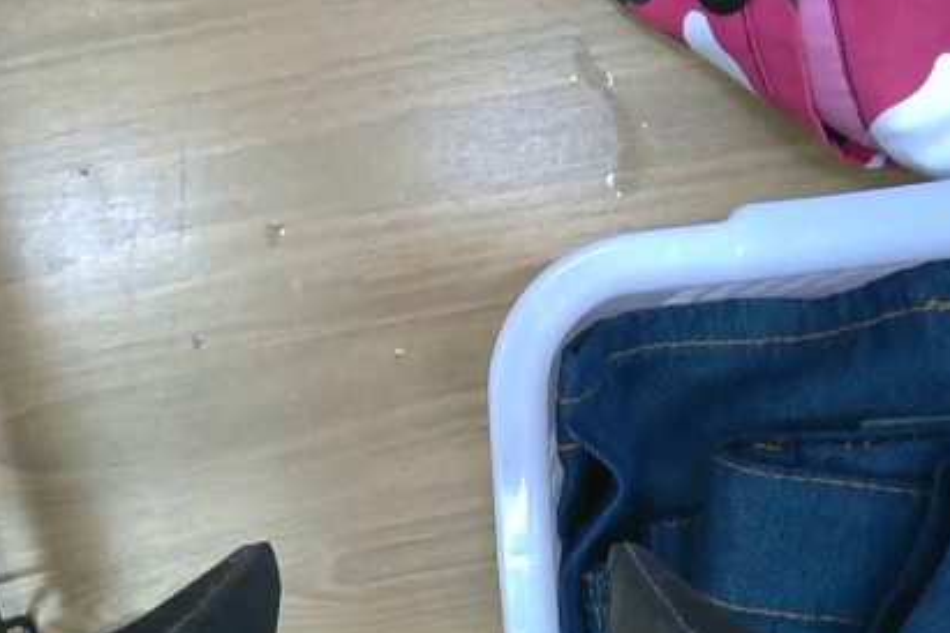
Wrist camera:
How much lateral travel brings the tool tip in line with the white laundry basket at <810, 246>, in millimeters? Right by 86 millimeters.
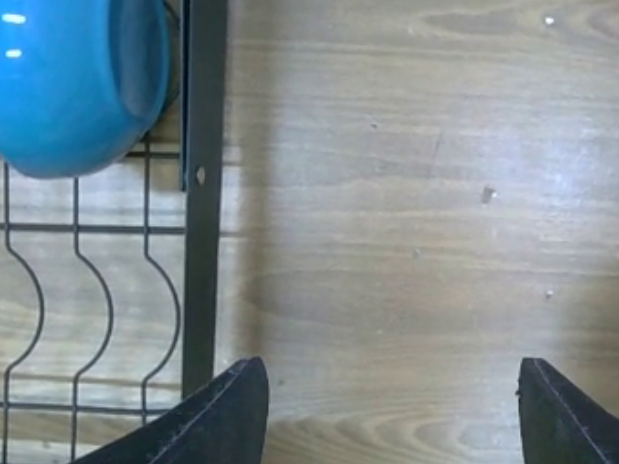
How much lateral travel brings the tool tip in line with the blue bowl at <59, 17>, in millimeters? Left by 122 millimeters.
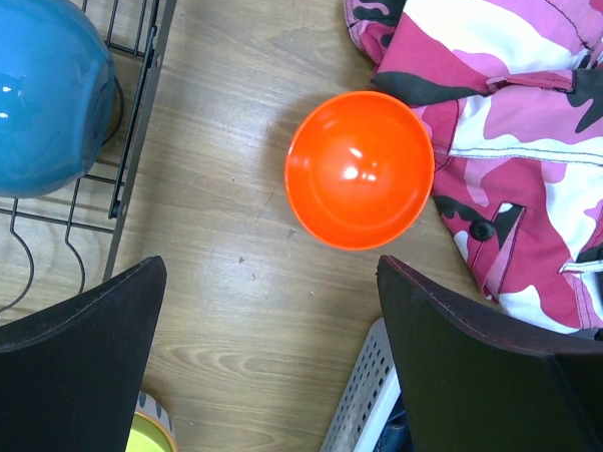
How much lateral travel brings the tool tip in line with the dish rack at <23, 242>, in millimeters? Left by 189 millimeters.
